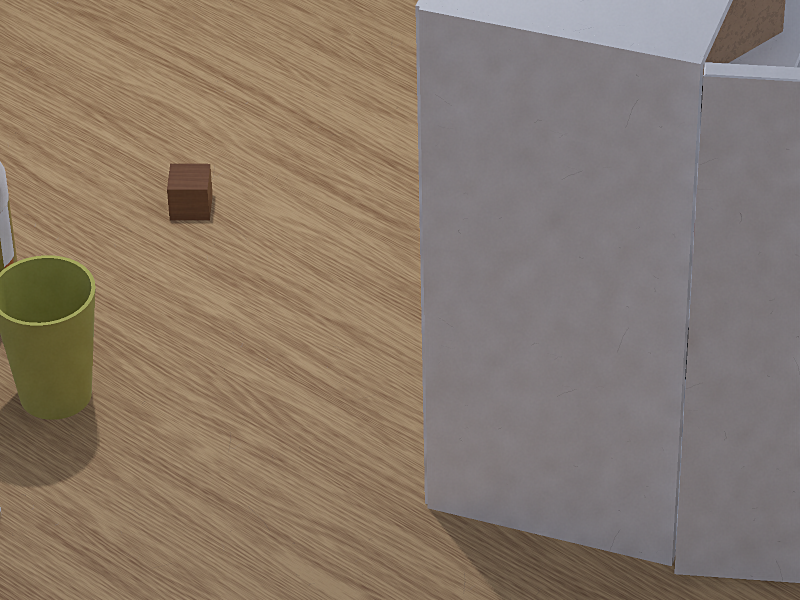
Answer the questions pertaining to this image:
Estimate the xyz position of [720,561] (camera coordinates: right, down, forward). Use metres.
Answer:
(0.229, 0.186, 2.214)

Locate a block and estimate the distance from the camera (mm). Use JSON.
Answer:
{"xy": [189, 192], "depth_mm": 2516}

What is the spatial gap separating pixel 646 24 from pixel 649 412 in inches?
12.18

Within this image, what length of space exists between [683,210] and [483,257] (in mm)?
157

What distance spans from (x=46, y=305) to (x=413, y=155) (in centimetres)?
38.3

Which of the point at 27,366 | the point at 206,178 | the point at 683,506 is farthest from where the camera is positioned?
the point at 206,178

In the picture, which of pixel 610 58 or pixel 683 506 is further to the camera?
pixel 683 506

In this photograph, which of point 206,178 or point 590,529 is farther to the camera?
point 206,178

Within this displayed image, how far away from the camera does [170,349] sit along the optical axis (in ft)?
7.941

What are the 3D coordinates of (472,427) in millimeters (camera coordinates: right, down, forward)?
(52, 91, 2215)

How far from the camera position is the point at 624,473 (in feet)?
7.195

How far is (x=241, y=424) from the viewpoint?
2356mm

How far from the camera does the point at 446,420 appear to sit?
2.219 meters

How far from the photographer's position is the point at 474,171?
80.97 inches

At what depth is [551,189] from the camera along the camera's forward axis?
6.706ft

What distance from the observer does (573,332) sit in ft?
6.959

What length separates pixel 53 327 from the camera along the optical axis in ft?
7.505

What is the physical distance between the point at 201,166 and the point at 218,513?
366 mm
